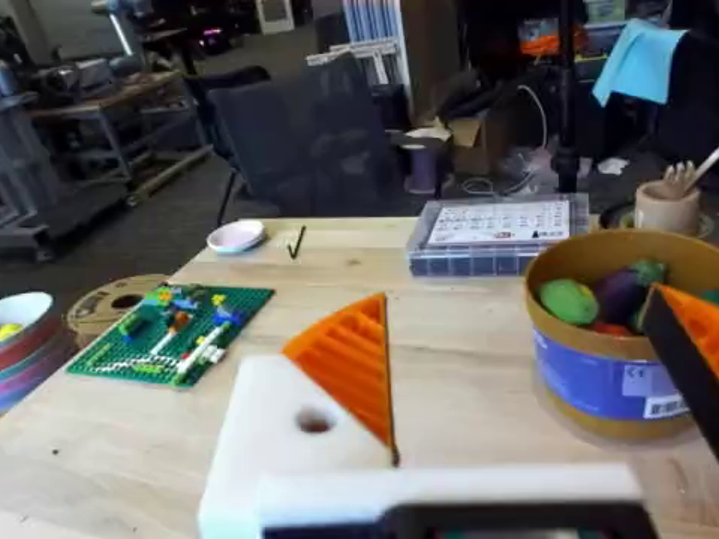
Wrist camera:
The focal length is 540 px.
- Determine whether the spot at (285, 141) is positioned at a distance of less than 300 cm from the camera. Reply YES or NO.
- YES
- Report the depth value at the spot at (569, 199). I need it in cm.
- Looks like 62 cm.
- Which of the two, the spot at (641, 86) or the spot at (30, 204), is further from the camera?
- The spot at (30, 204) is deeper.
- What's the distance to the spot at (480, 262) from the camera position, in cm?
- I'd estimate 57 cm.
